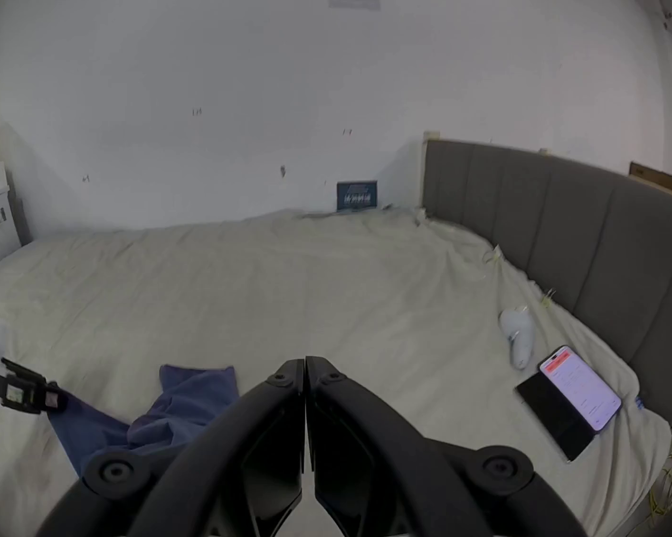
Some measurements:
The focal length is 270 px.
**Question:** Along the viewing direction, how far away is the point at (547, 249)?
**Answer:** 0.461 m

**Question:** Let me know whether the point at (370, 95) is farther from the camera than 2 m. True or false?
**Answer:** False

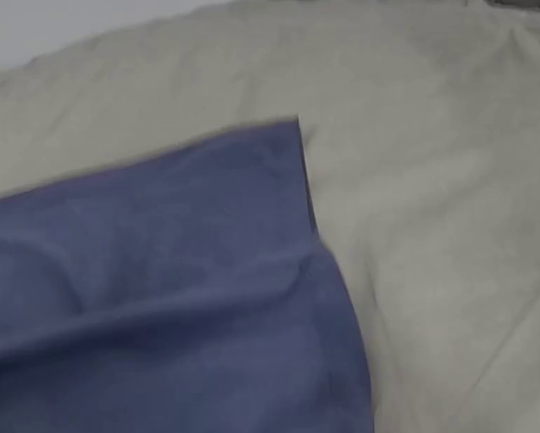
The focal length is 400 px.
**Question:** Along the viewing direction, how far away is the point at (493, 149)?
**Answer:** 0.292 m

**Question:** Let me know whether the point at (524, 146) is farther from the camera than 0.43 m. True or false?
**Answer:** False

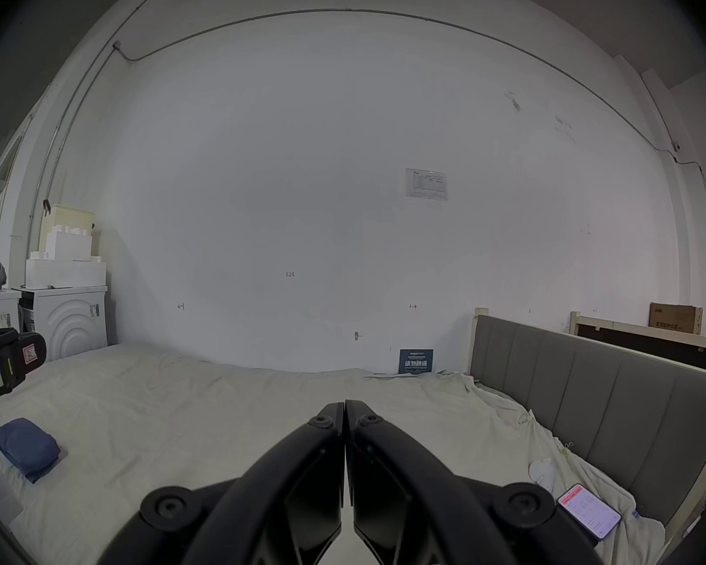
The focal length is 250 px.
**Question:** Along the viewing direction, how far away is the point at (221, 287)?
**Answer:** 1.181 m

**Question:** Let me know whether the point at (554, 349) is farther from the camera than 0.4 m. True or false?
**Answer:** True

